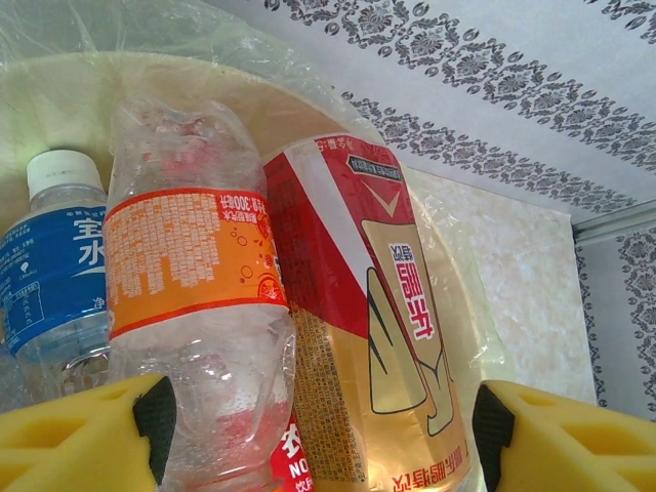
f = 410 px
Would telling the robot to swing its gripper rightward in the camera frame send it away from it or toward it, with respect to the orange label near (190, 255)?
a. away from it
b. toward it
a.

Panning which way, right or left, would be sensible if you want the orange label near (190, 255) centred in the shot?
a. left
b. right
a.

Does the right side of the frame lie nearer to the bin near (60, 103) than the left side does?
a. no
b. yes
a.

